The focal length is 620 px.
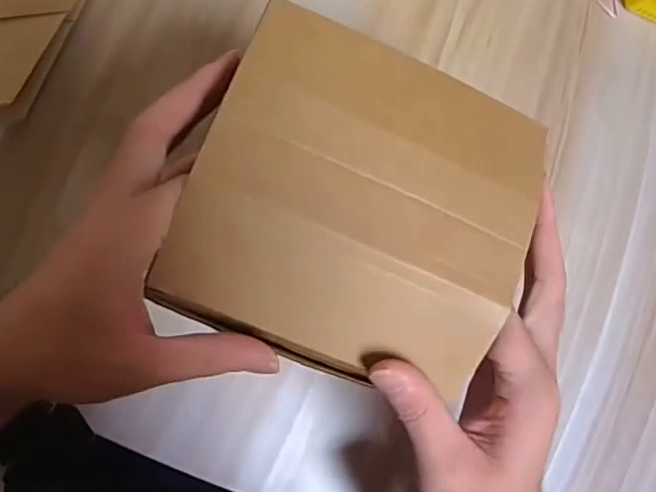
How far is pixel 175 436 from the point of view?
39.7 cm

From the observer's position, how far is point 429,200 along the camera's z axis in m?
0.26

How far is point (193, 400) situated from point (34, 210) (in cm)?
17.3

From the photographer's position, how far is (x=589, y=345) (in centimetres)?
47.0

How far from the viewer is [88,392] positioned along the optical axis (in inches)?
9.89

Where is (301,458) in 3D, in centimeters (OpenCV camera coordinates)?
(-1.5, 15.0, 41.8)

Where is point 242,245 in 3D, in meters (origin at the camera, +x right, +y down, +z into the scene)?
(-0.036, 0.000, 0.256)

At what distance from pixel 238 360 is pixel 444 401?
0.311 ft

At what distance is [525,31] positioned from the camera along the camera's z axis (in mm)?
477

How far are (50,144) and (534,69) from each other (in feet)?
1.26

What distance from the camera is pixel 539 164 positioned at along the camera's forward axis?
0.28 m

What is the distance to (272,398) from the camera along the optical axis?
1.367 ft

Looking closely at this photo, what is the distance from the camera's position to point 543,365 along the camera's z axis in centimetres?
26.5

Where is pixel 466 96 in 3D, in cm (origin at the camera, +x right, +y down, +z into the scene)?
(6.6, -6.7, 27.4)

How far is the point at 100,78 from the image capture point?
0.41 metres
